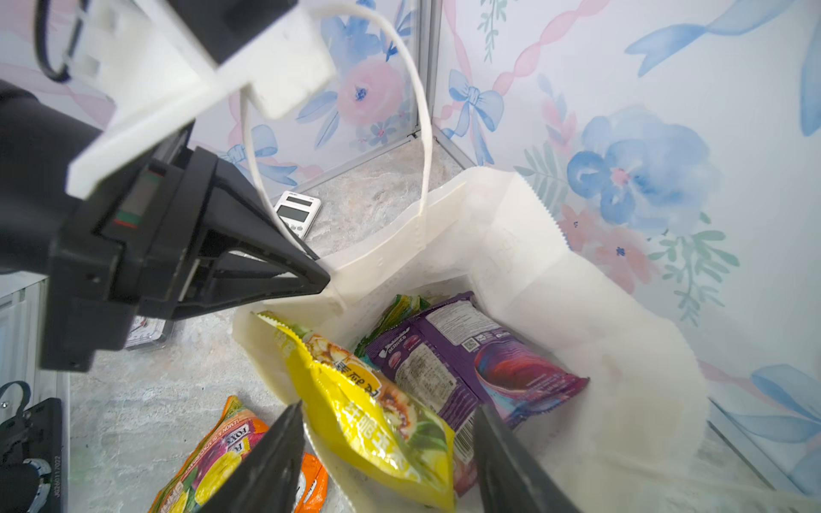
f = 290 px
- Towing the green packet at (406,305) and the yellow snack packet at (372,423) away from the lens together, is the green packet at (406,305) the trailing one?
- no
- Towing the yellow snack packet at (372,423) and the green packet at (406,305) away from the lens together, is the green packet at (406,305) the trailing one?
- no
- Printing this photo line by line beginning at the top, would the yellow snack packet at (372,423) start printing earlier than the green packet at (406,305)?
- no
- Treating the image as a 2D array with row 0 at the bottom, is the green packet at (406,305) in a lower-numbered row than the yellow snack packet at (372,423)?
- no
